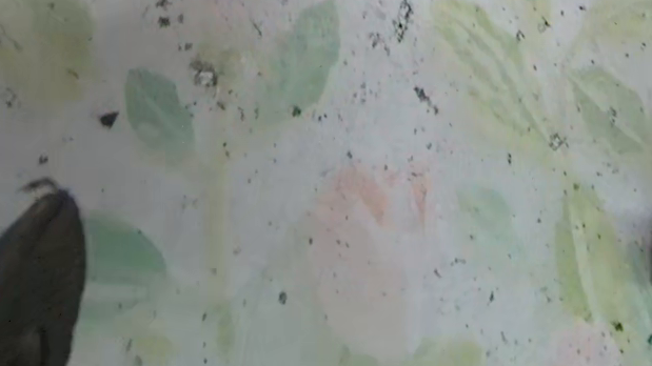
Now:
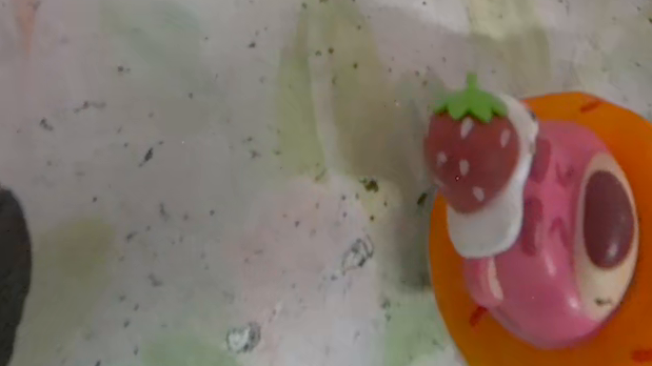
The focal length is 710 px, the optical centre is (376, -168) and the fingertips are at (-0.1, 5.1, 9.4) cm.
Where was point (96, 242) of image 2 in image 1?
[470, 356]
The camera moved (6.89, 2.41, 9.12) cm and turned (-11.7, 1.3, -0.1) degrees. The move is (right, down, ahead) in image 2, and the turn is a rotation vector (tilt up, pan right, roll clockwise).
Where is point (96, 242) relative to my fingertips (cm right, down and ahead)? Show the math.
Same point in image 1: (470, 356)
Lens distortion: small
With the camera's turn undone = (470, 356) rotated by (11.7, -1.3, 0.1) degrees = (443, 158)
Parallax in x = 443 - 96 = 347 px
Pixels from centre = 443 - 376 = 67 px
Depth = (focal length * move right - pixels from centre * move ahead) / parallax = (710 * 6.89 - 67 * 9.12) / 347 = (4891.9 - 611.04) / 347 = 4280.86 / 347 = 12.3 cm
Right of the camera ~ -4.9 cm
Down from the camera ~ 6.7 cm
Offset = (right, down, depth) - fingertips = (-4.9, 6.7, 12.3) - (-0.1, 5.1, 9.4) = (-4.8, 1.6, 2.9) cm
Would the fingertips close on that exact spot? no
